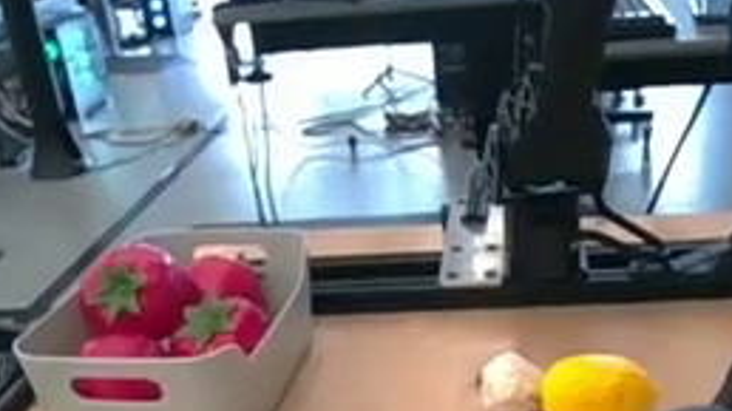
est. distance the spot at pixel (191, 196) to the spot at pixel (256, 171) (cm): 28
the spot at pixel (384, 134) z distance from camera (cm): 390
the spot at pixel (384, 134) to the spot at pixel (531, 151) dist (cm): 326
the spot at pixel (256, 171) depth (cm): 371
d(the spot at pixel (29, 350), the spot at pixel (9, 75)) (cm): 412
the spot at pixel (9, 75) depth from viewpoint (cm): 439
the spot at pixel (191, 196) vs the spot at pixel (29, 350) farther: spot at pixel (191, 196)
